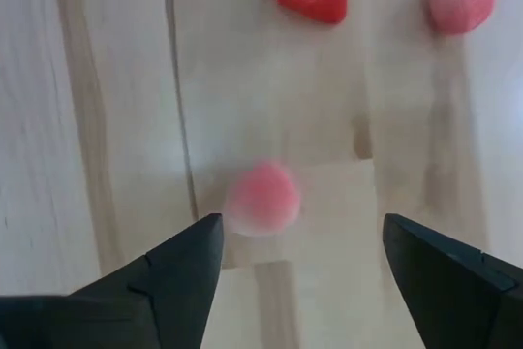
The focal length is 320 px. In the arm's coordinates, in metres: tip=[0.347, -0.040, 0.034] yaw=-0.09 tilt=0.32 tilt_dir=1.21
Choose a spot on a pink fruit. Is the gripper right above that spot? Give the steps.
Pink fruit: pixel (456, 15)
Where the gripper would land: (296, 209)
Offset right in the picture ≈ 0.067 m
Offset up in the picture ≈ 0.085 m
Picture right, in the arm's axes = (cos(yaw), sin(yaw)) = (cos(-0.09), sin(-0.09)) = (0.996, -0.090)
Picture up, in the arm's axes = (-sin(yaw), cos(yaw)) = (0.090, 0.996)
Move = offset right * picture right + offset up * picture up = 0.067 * (0.996, -0.090) + 0.085 * (0.090, 0.996) = (0.074, 0.079) m
Target = tip + move = (0.347, -0.040) + (0.074, 0.079) = (0.421, 0.039) m
Distance to move = sqrt(0.074^2 + 0.079^2) = 0.108 m
Lined up (within 0.02 m)? 0.108 >= 0.02, so no
